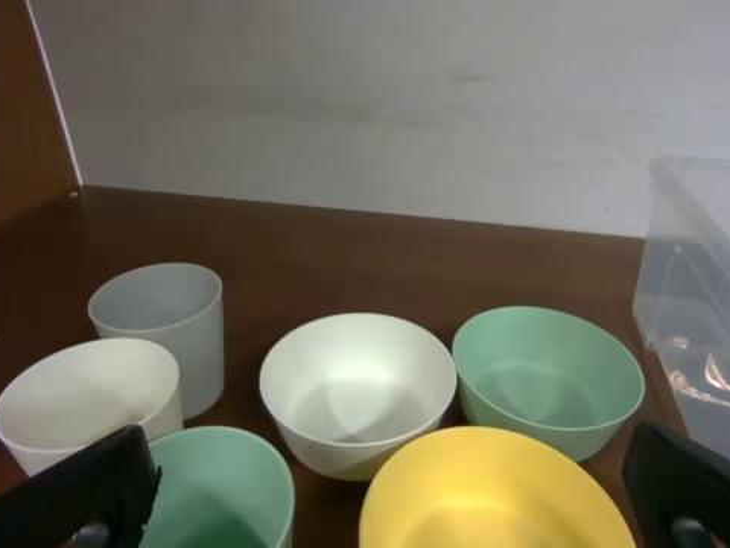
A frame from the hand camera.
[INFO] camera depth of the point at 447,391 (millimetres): 289
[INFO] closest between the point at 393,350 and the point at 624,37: point at 393,350
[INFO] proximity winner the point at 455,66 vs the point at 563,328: point at 563,328
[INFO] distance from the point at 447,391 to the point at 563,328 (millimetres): 120
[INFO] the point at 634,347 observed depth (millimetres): 395
